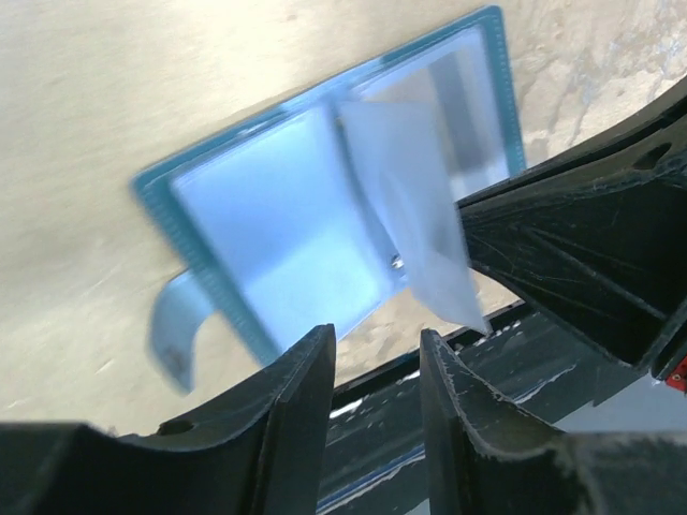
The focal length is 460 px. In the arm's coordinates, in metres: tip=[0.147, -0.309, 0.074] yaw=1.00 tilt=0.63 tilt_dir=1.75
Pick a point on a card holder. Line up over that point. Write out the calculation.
Card holder: pixel (304, 203)
Spot straight below the gripper: (312, 265)
Offset right in the picture: about -0.003 m
Offset up in the picture: about 0.028 m
Picture right, in the arm's axes = (cos(yaw), sin(yaw)) = (cos(1.00), sin(1.00)) = (0.540, 0.841)
Picture up, in the arm's axes = (-sin(yaw), cos(yaw)) = (-0.841, 0.540)
Move = offset right * picture right + offset up * picture up = -0.003 * (0.540, 0.841) + 0.028 * (-0.841, 0.540) = (-0.025, 0.013) m
New position = tip + move = (0.147, -0.309) + (-0.025, 0.013) = (0.122, -0.296) m
Distance to move = sqrt((-0.025)^2 + 0.013^2) = 0.028 m
Lined up already (within 0.02 m)? 0.028 >= 0.02, so no
